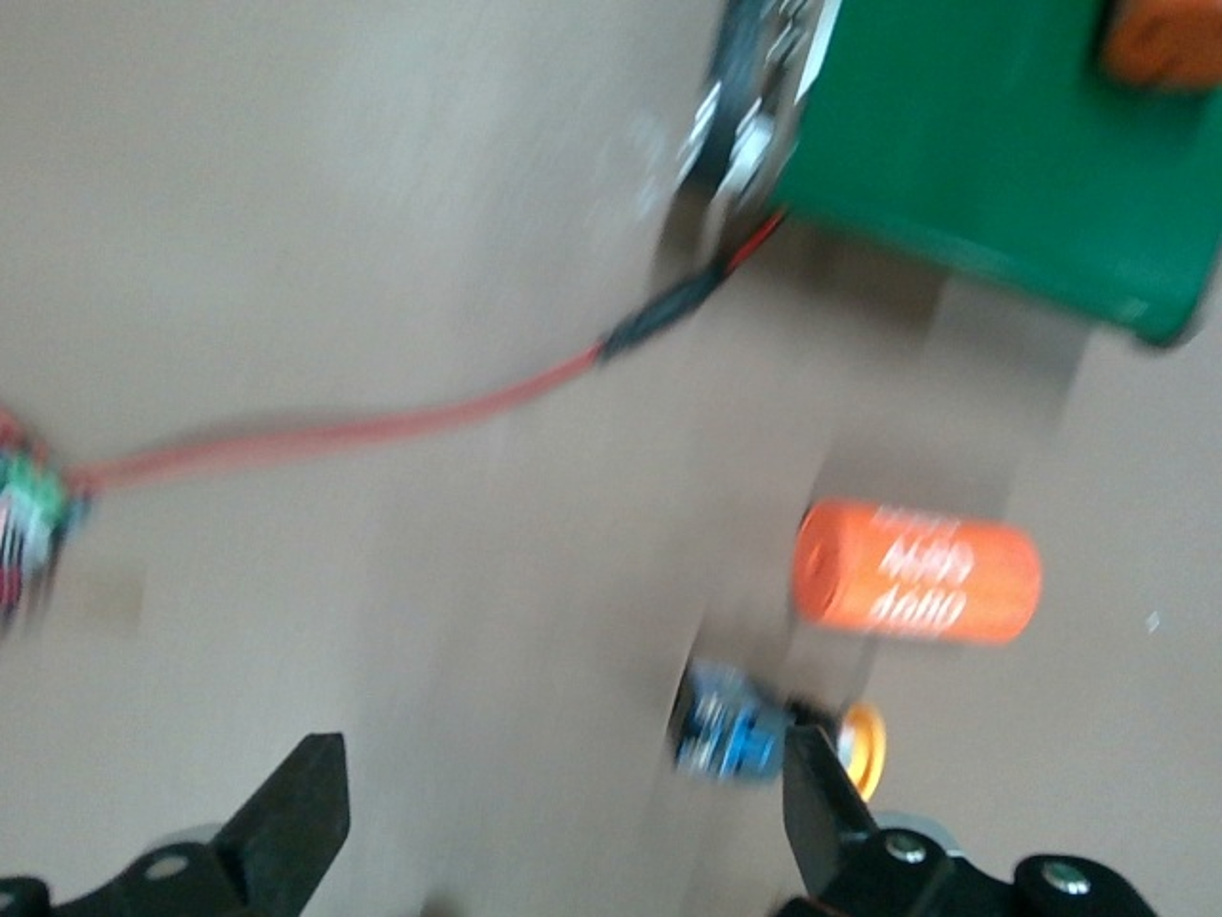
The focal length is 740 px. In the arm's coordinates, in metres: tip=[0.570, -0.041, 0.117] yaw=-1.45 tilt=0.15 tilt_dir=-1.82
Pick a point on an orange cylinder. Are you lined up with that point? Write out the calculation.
Orange cylinder: at (875, 568)
Spot straight below the gripper: (546, 581)
Error right in the image ≈ 0.116 m
Error up in the image ≈ 0.010 m
Image right, in the arm's axes = (cos(yaw), sin(yaw)) = (cos(-1.45), sin(-1.45)) = (0.121, -0.993)
Image up, in the arm's axes = (-sin(yaw), cos(yaw)) = (0.993, 0.121)
Move = error right × image right + error up × image up = 0.116 × (0.121, -0.993) + 0.010 × (0.993, 0.121) = (0.024, -0.114) m
Goal = tip + move = (0.570, -0.041) + (0.024, -0.114) = (0.594, -0.155) m
Length of the move = √(0.024² + (-0.114)²) = 0.116 m
Lined up (within 0.02 m)? 0.116 ≥ 0.02, so no
